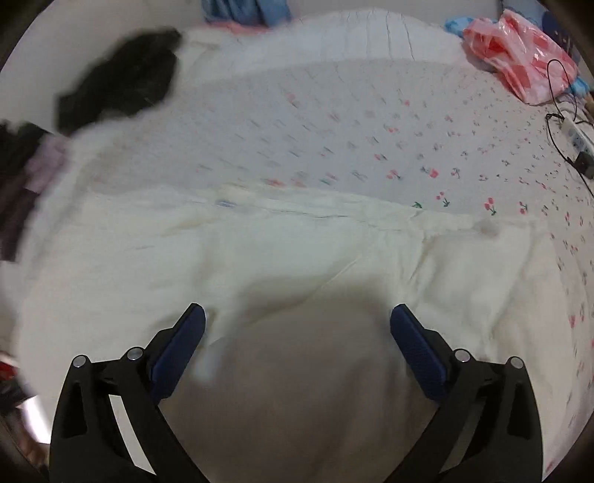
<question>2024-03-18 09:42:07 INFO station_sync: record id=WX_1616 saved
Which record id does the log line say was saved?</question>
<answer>WX_1616</answer>
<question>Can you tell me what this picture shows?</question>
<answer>A gripper with two dark fingers is held over a rumpled white cloth, with a small-patterned fabric behind it and a few items around the edges.</answer>
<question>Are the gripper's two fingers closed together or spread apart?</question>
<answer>They are spread apart.</answer>
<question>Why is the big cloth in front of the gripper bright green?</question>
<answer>It isn't green; it's white.</answer>
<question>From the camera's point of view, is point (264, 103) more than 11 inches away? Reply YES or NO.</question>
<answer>YES.</answer>
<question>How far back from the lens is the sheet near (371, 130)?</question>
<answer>10.0 inches.</answer>
